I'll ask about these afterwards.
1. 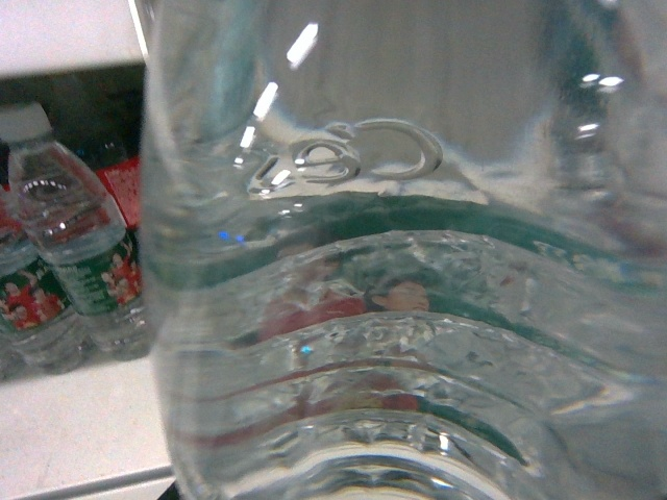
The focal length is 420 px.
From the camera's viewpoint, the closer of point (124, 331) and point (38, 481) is point (38, 481).
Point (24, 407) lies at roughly 35cm from the camera.
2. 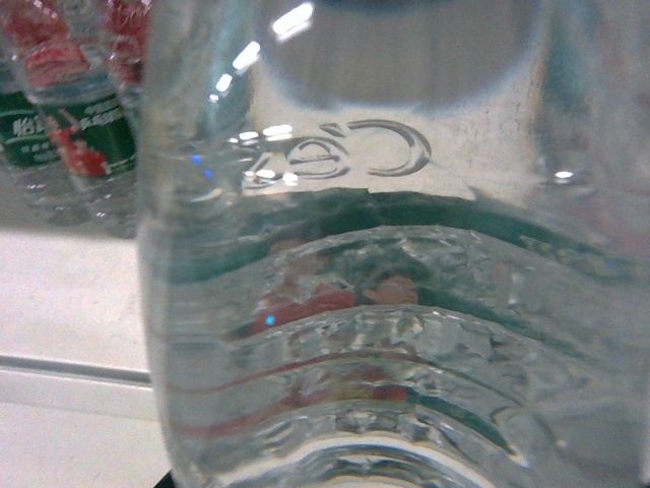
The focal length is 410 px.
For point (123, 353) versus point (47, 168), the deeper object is point (47, 168).
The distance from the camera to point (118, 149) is 28cm.
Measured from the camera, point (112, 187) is 30cm away.
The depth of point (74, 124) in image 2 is 26cm.
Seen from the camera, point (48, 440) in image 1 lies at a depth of 33cm.
